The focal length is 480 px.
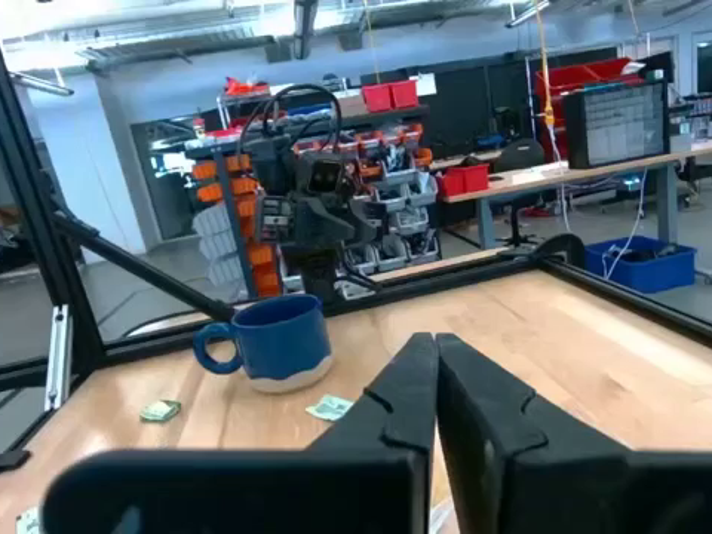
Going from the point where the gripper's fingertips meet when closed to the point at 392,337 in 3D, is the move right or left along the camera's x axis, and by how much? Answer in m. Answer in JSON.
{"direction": "right", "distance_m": 0.032}

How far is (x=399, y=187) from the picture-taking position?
2.232 meters

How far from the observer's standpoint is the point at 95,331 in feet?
2.394

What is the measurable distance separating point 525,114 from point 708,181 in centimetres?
219.7

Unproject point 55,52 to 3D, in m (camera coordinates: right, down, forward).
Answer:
(-2.814, -2.015, 4.674)

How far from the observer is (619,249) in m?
2.735

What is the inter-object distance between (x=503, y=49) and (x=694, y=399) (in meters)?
5.251

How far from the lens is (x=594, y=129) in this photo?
2.291m

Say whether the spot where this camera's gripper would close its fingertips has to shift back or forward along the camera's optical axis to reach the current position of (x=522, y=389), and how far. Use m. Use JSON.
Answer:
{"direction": "back", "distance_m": 0.033}

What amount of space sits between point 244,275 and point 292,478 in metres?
2.612

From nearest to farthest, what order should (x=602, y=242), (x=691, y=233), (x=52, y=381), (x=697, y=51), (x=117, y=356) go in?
(x=52, y=381)
(x=117, y=356)
(x=602, y=242)
(x=691, y=233)
(x=697, y=51)

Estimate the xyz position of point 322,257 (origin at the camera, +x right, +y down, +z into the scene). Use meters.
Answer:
(-0.050, -0.015, 0.755)

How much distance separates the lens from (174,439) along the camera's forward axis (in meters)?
0.494

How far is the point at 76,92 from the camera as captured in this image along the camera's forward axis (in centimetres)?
499.2

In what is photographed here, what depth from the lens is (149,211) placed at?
5255 millimetres

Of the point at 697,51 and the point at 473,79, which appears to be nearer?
the point at 473,79

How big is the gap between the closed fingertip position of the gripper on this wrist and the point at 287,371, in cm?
44.6

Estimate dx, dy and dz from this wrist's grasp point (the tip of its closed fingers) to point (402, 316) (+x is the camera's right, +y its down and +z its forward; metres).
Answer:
(0.052, 0.053, 0.588)

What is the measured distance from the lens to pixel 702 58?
4.664 meters

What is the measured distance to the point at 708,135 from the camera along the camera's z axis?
283.2 centimetres

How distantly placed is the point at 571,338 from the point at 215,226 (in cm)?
249.3

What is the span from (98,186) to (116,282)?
1.384m

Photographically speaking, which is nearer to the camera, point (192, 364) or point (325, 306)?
point (192, 364)

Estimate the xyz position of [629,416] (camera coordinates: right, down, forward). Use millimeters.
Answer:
(226, 123, 380)

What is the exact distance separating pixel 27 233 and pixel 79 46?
481.7 centimetres

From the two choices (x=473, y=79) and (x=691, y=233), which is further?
(x=473, y=79)

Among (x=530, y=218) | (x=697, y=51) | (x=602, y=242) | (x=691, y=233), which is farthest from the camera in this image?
(x=697, y=51)
